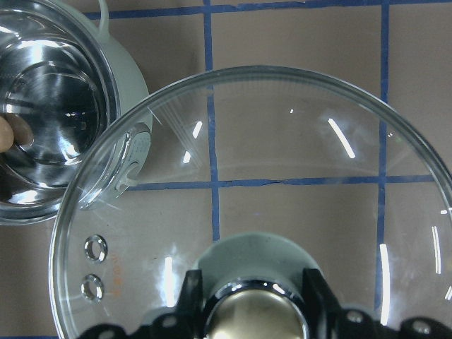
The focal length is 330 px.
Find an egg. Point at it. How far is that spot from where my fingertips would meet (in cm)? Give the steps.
Where the fingertips would meet: pixel (252, 290), depth ≈ 16.0 cm
Egg: pixel (7, 135), depth ≈ 40.8 cm
Forward = object depth - fingertip depth = 40.8 - 16.0 = 24.8 cm
Right of the fingertips ≈ -29.1 cm
Down from the fingertips ≈ -9.9 cm
Distance = sqrt(forward^2 + right^2 + down^2) = sqrt(24.8^2 + (-29.1)^2 + (-9.9)^2) = 39.5 cm
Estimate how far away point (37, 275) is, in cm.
49.0
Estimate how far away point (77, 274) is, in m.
0.21
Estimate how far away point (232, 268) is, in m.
0.15
